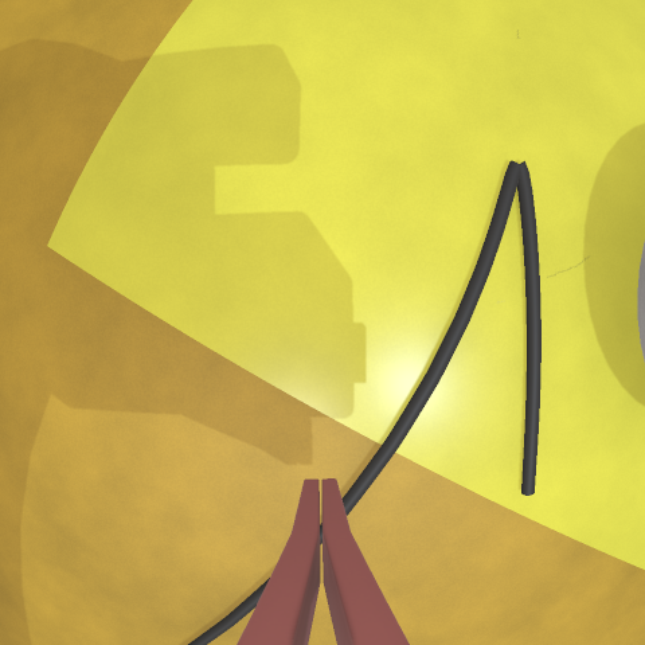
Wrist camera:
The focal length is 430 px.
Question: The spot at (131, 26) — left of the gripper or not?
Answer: Yes.

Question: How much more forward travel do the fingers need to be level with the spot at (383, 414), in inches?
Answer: Around 1.2 inches.

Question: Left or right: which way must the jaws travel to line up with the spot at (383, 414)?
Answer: Right.

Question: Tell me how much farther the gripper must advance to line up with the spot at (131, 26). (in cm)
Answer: Around 3.4 centimetres.

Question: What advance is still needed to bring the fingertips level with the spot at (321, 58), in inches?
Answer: Around 1.2 inches.

